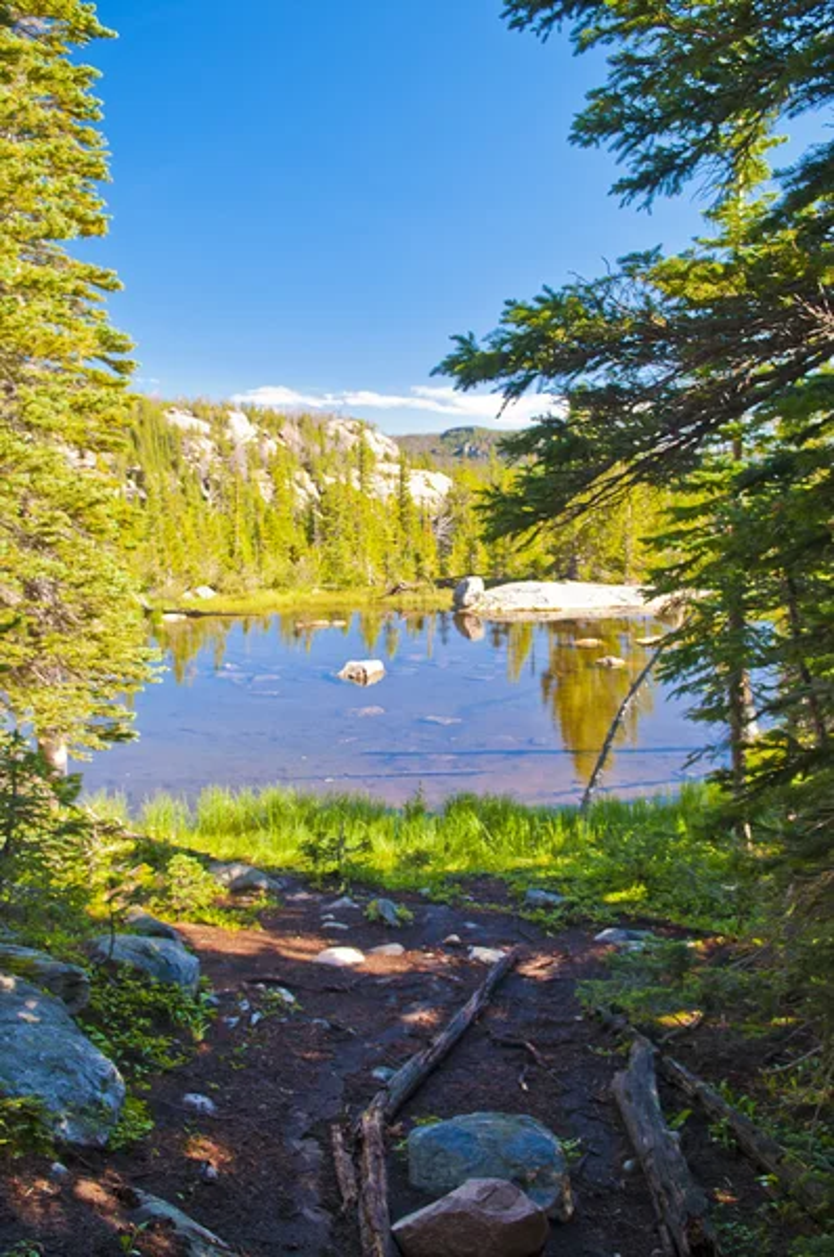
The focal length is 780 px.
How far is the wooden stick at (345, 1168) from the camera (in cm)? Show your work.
Opposite edges: (336, 1123), (353, 1209)
Real size ~ 38.9 cm
Size in the image = sqrt((353 - 336)**2 + (1209 - 1123)**2) = 88 px
Distance from the camera = focal length * real size / size in the image = 780 * 38.9 / 88 = 344.8 cm
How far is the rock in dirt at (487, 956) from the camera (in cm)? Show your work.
Opposite edges: (467, 950), (506, 955)
Real size ~ 33.4 cm
Size in the image = sqrt((506 - 467)**2 + (955 - 950)**2) = 39 px
Distance from the camera = focal length * real size / size in the image = 780 * 33.4 / 39 = 668.0 cm
